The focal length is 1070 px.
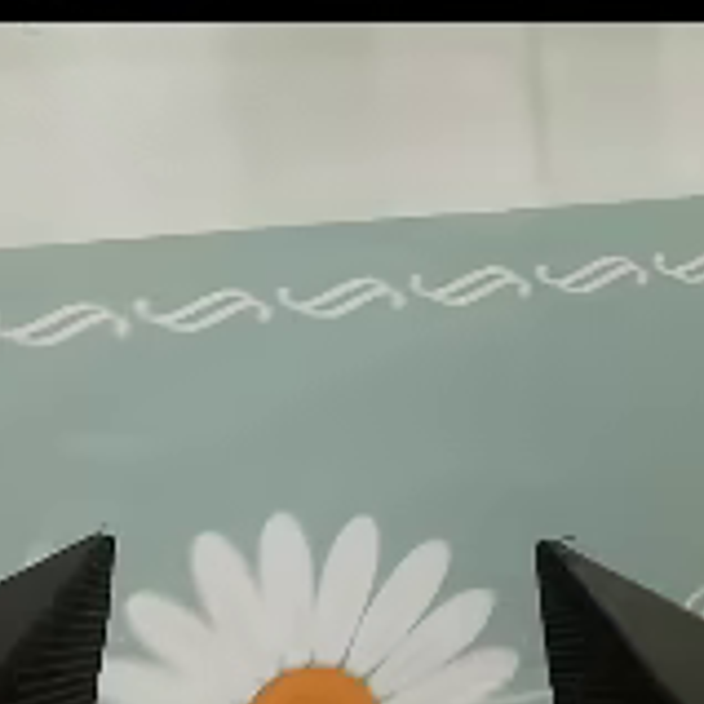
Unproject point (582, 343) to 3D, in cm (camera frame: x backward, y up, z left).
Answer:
(-28.9, 0.2, -6.2)

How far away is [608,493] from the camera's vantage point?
29.3cm

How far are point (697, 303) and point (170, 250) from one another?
14.6cm

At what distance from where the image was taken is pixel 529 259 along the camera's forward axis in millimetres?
284

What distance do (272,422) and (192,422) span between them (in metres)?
0.020

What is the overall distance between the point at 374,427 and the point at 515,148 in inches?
3.21

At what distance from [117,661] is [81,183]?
117 mm

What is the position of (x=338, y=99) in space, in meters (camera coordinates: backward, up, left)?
(-0.267, 0.062, 0.003)

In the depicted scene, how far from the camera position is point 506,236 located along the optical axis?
28.2cm

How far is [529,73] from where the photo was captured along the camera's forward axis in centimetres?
28.1

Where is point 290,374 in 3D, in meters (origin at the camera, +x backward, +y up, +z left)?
(-0.268, -0.006, 0.016)

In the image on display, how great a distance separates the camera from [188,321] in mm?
260

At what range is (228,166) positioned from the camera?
26.1 cm

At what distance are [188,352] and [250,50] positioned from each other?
0.244ft

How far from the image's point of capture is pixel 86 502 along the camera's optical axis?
256 mm

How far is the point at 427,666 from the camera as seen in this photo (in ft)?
0.925

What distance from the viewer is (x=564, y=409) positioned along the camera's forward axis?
289mm

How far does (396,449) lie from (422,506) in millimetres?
17
